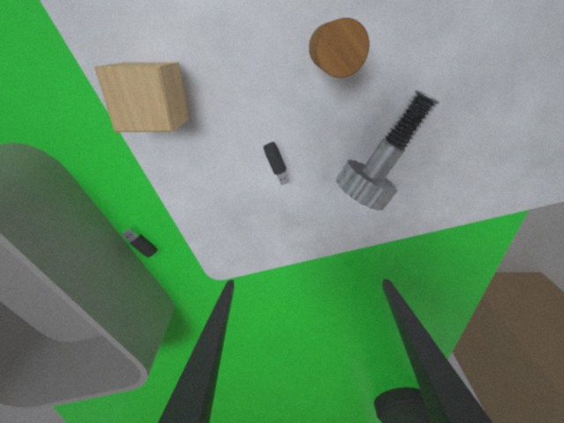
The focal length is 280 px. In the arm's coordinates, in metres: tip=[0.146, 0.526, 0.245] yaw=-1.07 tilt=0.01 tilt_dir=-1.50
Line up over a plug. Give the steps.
Plug: pixel (276, 162)
Where the gripper would land: (294, 160)
Gap right in the picture ~ -0.016 m
Gap up in the picture ~ 0.004 m
Picture right, in the arm's axes = (cos(yaw), sin(yaw)) = (cos(-1.07), sin(-1.07)) = (0.480, -0.877)
Picture up, in the arm's axes = (-sin(yaw), cos(yaw)) = (0.877, 0.480)
Move = gap right * picture right + gap up * picture up = -0.016 * (0.480, -0.877) + 0.004 * (0.877, 0.480) = (-0.004, 0.016) m
Target = tip + move = (0.146, 0.526) + (-0.004, 0.016) = (0.142, 0.542) m
Distance to move = sqrt((-0.004)**2 + 0.016**2) = 0.016 m
Lined up before the move (within 0.02 m)? 0.016 < 0.02, so yes
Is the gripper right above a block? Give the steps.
Block: pixel (144, 96)
Where the gripper would land: (294, 160)
Gap right in the picture ~ -0.100 m
Gap up in the picture ~ 0.063 m
Picture right, in the arm's axes = (cos(yaw), sin(yaw)) = (cos(-1.07), sin(-1.07)) = (0.480, -0.877)
Picture up, in the arm's axes = (-sin(yaw), cos(yaw)) = (0.877, 0.480)
Move = gap right * picture right + gap up * picture up = -0.100 * (0.480, -0.877) + 0.063 * (0.877, 0.480) = (0.007, 0.118) m
Target = tip + move = (0.146, 0.526) + (0.007, 0.118) = (0.153, 0.644) m
Distance to move = sqrt(0.007**2 + 0.118**2) = 0.118 m
Lined up (within 0.02 m)? 0.118 >= 0.02, so no
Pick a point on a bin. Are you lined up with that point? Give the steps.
Bin: pixel (83, 276)
Where the gripper would land: (294, 160)
Gap right in the picture ~ -0.181 m
Gap up in the picture ~ -0.077 m
Picture right, in the arm's axes = (cos(yaw), sin(yaw)) = (cos(-1.07), sin(-1.07)) = (0.480, -0.877)
Picture up, in the arm's axes = (-sin(yaw), cos(yaw)) = (0.877, 0.480)
Move = gap right * picture right + gap up * picture up = -0.181 * (0.480, -0.877) + (-0.077) * (0.877, 0.480) = (-0.154, 0.122) m
Target = tip + move = (0.146, 0.526) + (-0.154, 0.122) = (-0.008, 0.648) m
Distance to move = sqrt((-0.154)**2 + 0.122**2) = 0.196 m
Lined up (within 0.02 m)? 0.196 >= 0.02, so no
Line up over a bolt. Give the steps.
Bolt: pixel (384, 158)
Where the gripper would land: (294, 160)
Gap right in the picture ~ 0.068 m
Gap up in the picture ~ 0.014 m
Picture right, in the arm's axes = (cos(yaw), sin(yaw)) = (cos(-1.07), sin(-1.07)) = (0.480, -0.877)
Picture up, in the arm's axes = (-sin(yaw), cos(yaw)) = (0.877, 0.480)
Move = gap right * picture right + gap up * picture up = 0.068 * (0.480, -0.877) + 0.014 * (0.877, 0.480) = (0.045, -0.053) m
Target = tip + move = (0.146, 0.526) + (0.045, -0.053) = (0.191, 0.473) m
Distance to move = sqrt(0.045**2 + (-0.053)**2) = 0.070 m
Lined up before the move (within 0.02 m)? 0.070 >= 0.02, so no
